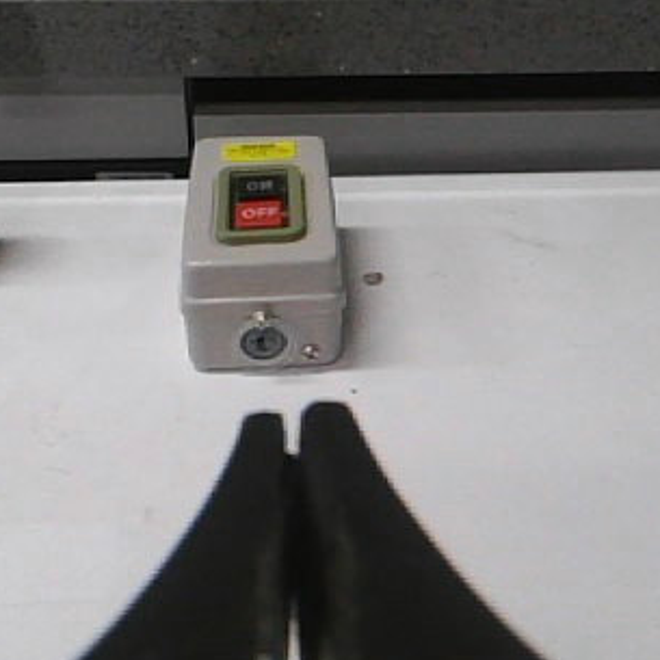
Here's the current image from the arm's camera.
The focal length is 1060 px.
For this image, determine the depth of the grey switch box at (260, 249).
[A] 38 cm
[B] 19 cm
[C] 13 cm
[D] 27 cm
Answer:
A
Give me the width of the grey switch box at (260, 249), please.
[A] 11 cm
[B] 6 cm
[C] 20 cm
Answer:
B
